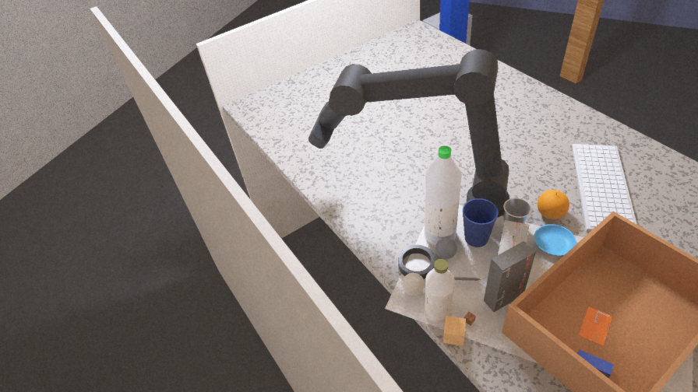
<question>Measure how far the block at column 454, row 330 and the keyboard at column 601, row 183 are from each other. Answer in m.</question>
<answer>0.7</answer>
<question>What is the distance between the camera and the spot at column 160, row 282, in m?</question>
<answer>2.5</answer>
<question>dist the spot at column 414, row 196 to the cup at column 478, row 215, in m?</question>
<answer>0.2</answer>
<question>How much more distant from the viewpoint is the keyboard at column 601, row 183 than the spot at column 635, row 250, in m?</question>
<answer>0.2</answer>
